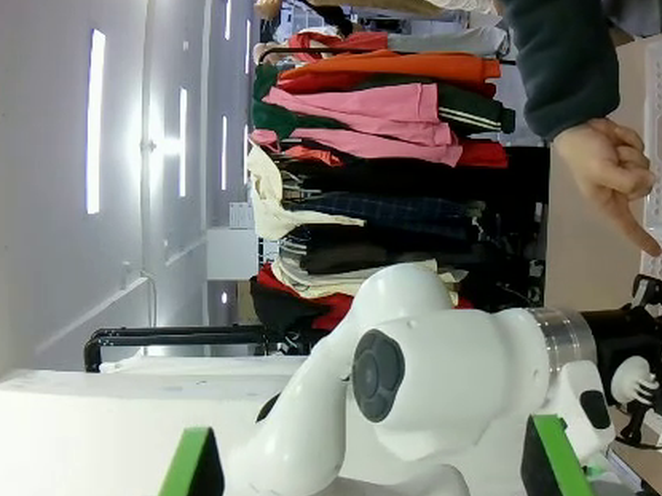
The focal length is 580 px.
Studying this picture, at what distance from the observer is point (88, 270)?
311.4 cm

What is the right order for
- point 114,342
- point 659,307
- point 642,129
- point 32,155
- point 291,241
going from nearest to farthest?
point 659,307 → point 642,129 → point 291,241 → point 114,342 → point 32,155

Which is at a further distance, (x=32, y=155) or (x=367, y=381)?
(x=32, y=155)

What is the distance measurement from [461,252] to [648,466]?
1448 mm

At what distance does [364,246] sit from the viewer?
6.409 feet

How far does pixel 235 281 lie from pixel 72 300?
319.8 cm

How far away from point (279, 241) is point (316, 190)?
223 millimetres

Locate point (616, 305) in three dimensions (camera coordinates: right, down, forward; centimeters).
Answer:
(41.5, 8.2, 77.1)

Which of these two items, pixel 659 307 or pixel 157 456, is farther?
pixel 157 456

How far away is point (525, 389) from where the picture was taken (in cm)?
40.1

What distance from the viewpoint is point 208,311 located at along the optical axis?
5828 millimetres

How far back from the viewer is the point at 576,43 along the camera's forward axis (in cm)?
45.2

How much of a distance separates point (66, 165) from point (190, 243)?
2.866 meters

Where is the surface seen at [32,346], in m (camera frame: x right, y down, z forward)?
(-1.361, 0.436, 2.372)

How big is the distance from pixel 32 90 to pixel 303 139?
54.98 inches

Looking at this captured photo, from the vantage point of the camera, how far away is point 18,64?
7.177 feet

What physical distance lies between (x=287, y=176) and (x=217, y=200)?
14.387 feet

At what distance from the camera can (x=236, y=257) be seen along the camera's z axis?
5974 mm

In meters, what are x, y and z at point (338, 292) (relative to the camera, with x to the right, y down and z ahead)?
(0.026, 0.148, 1.917)

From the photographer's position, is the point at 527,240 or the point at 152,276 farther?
the point at 152,276

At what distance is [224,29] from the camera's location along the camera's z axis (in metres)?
6.238

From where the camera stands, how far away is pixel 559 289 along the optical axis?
3.178 feet

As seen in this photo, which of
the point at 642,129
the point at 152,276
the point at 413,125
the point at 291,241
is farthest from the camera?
the point at 152,276
